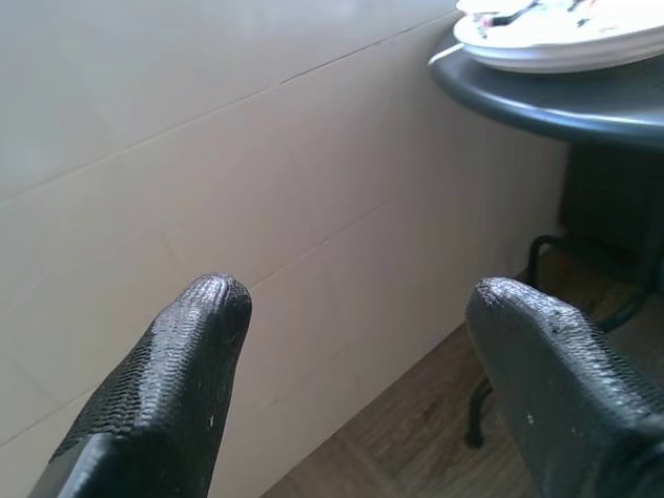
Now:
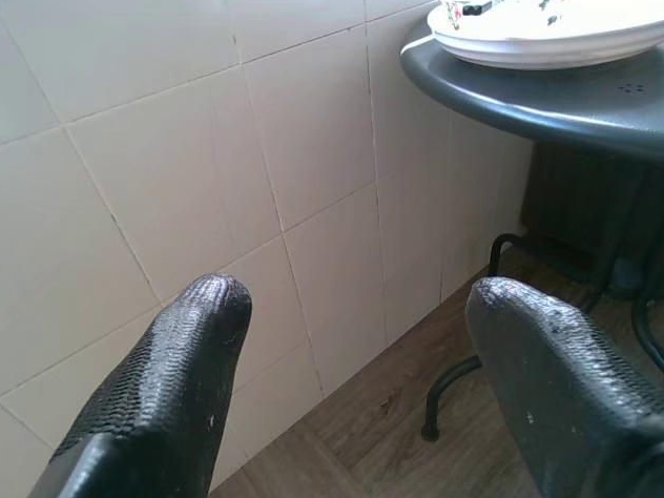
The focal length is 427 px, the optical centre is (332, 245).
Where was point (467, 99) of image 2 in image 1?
[496, 105]
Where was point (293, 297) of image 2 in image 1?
[331, 306]
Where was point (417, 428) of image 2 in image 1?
[460, 435]
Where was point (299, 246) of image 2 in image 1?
[336, 256]
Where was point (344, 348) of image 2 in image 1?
[382, 356]
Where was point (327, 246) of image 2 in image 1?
[363, 255]
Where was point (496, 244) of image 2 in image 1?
[534, 246]
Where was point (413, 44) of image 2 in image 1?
[441, 55]
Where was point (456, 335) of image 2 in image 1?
hidden
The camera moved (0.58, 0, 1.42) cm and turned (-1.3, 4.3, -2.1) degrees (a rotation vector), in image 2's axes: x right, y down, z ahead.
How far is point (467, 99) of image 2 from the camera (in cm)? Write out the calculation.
Match in image 1: (496, 105)
Lens distortion: small
With the camera's turn undone = (496, 105) rotated by (1.3, -4.3, 2.1) degrees = (466, 103)
Parallax in y = 103 - 99 = 4 px, too small to triangulate
Depth by eye ≈ 35.6 cm
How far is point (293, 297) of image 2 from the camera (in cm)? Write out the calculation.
Match in image 1: (331, 306)
Lens distortion: small
With the camera's turn undone = (331, 306) rotated by (1.3, -4.3, 2.1) degrees = (297, 296)
Parallax in x = 297 - 293 = 4 px, too small to triangulate
Depth by eye ≈ 70.0 cm
